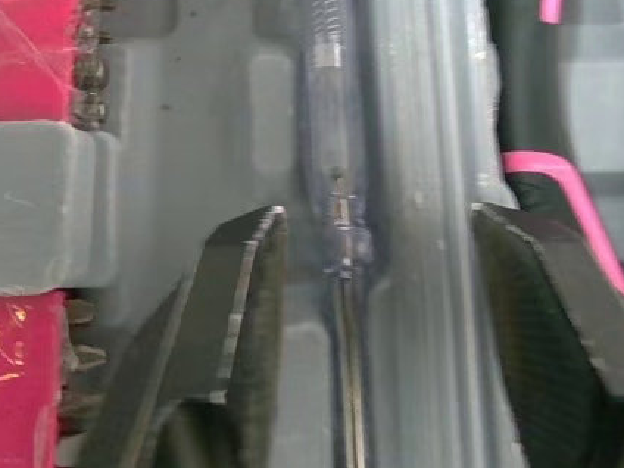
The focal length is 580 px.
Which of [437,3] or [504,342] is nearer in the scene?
[504,342]

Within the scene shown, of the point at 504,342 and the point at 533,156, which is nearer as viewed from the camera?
the point at 504,342

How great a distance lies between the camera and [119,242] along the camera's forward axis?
4.41 inches

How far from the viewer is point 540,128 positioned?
110 mm

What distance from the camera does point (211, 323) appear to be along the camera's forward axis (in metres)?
0.067

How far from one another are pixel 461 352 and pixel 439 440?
1.6 cm

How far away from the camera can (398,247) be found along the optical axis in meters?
0.110

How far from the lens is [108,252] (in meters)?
0.109

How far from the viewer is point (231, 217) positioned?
0.115 meters

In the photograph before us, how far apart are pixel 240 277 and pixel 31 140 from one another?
0.059m

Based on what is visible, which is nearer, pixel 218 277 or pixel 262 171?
pixel 218 277

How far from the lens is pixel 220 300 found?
70 millimetres

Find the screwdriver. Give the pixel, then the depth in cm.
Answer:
(331, 131), 11.5 cm

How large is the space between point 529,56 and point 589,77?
0.053 feet

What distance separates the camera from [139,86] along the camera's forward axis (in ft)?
0.383

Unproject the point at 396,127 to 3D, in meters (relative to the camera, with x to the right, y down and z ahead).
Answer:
(0.017, -0.021, 0.112)

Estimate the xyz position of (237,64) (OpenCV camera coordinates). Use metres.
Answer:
(-0.016, -0.036, 0.120)

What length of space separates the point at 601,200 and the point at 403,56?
0.163ft
